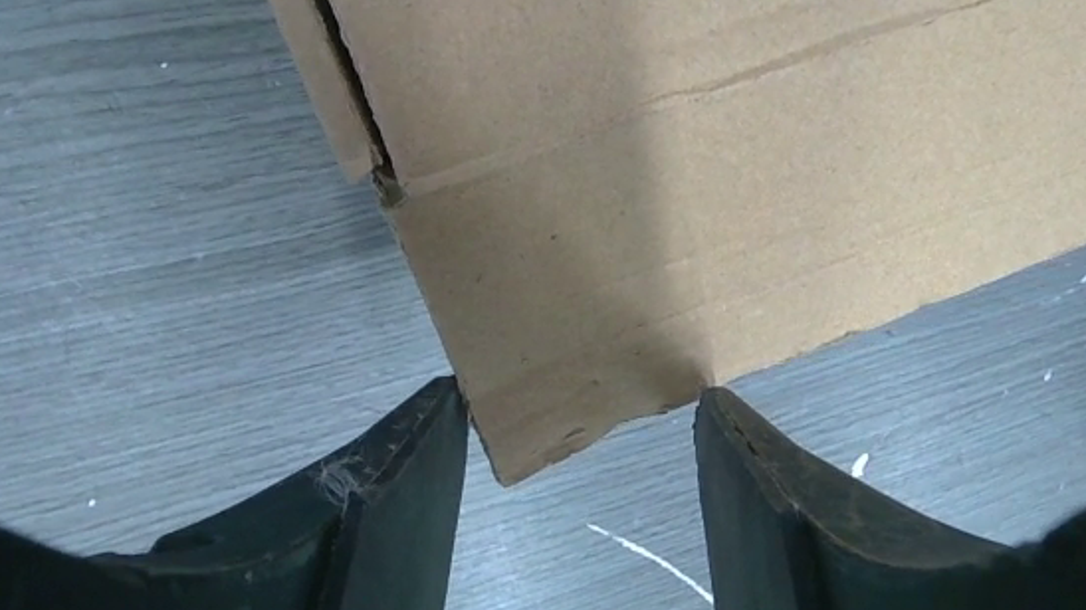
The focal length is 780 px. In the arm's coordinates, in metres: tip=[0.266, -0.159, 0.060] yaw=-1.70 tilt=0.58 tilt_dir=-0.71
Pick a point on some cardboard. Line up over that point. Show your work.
Cardboard: at (728, 92)
Where the gripper would land: (573, 386)
Gap right in the image: about 0.019 m
Gap up in the image: about 0.057 m
Image right, in the arm's axes = (cos(yaw), sin(yaw)) = (cos(-1.70), sin(-1.70)) = (-0.129, -0.992)
Image up, in the arm's axes = (-sin(yaw), cos(yaw)) = (0.992, -0.129)
Move = gap right * image right + gap up * image up = 0.019 * (-0.129, -0.992) + 0.057 * (0.992, -0.129) = (0.054, -0.026) m
New position = tip + move = (0.266, -0.159) + (0.054, -0.026) = (0.320, -0.185) m
Distance to move = sqrt(0.054^2 + (-0.026)^2) = 0.060 m
Already lined up (within 0.02 m)? 0.060 >= 0.02, so no
